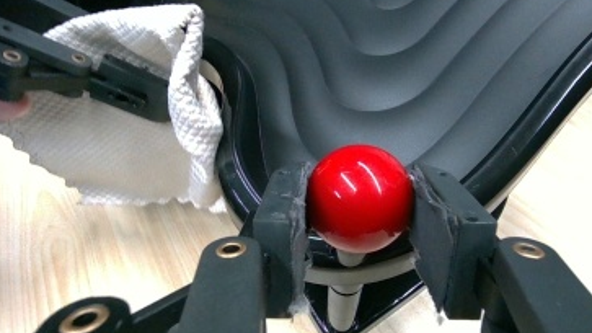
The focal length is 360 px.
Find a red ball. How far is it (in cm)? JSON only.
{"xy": [359, 183], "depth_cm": 9.0}
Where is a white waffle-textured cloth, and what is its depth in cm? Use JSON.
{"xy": [134, 160], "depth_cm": 20.0}
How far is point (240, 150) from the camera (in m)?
0.156
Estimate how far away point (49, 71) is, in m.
0.145
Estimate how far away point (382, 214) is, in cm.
9.0
